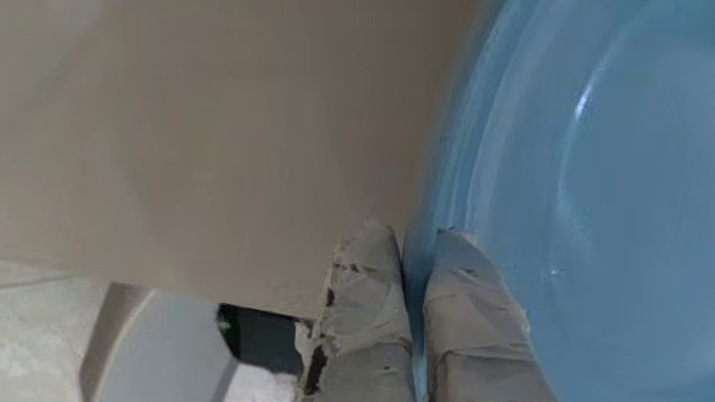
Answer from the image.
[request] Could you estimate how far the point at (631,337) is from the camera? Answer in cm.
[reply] 19.2 cm
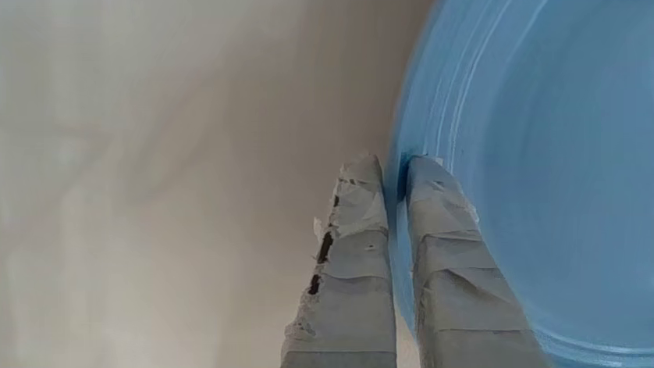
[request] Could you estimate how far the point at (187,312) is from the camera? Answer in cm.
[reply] 15.7 cm
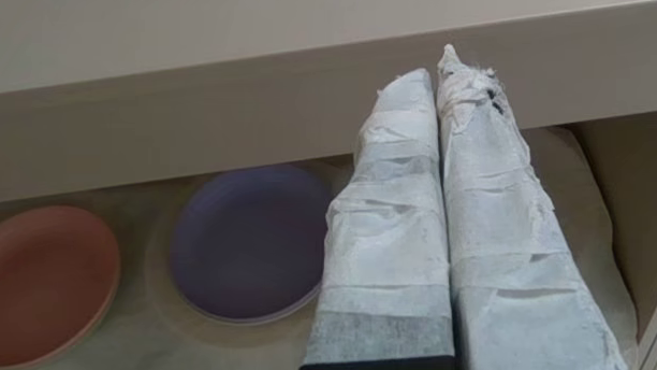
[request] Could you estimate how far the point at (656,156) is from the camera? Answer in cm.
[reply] 57.0 cm
